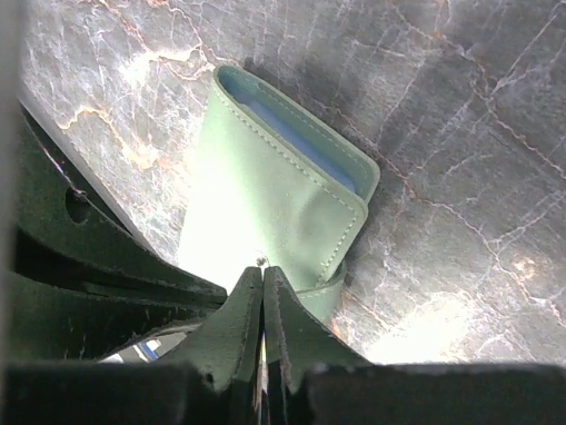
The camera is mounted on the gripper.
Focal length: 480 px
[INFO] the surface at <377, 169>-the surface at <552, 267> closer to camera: surface at <552, 267>
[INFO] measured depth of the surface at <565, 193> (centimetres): 12.4
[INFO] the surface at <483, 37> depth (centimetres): 12.3
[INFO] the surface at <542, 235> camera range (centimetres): 13.2
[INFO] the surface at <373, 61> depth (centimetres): 14.5
